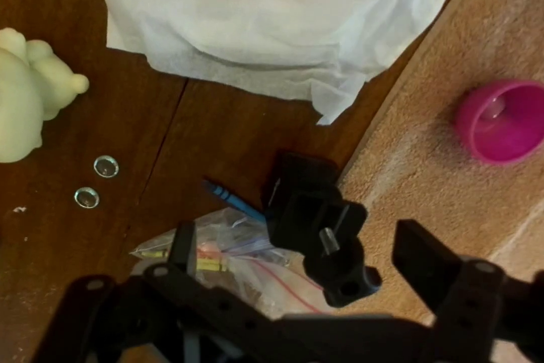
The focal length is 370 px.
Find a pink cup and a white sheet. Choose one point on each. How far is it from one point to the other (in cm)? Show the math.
Pink cup: pixel (507, 131), depth ≈ 26.9 cm
White sheet: pixel (265, 46), depth ≈ 23.9 cm
Difference across the image ≈ 18.6 cm
Depth difference = 26.9 − 23.9 = 3.0 cm
Straight-line distance = √(difference across the image² + depth difference²) = √(18.6² + 3.0²) = 18.8 cm
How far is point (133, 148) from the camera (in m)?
0.286
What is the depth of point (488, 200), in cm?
31.3
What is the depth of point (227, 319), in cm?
8.6
